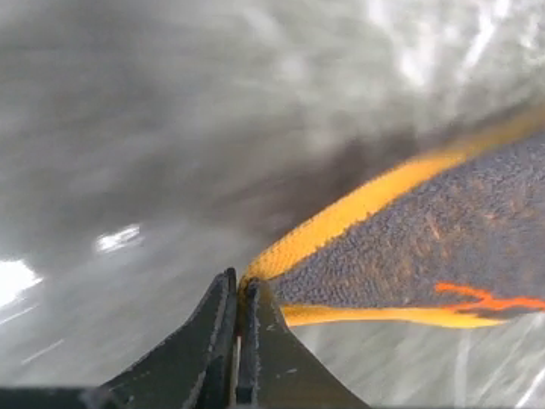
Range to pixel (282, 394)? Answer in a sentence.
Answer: I'd estimate 78 millimetres.
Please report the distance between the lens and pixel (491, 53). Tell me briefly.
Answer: 207 millimetres from the camera.
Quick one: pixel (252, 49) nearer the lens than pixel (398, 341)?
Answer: Yes.
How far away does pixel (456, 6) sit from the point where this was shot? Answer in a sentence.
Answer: It's roughly 195 millimetres from the lens.
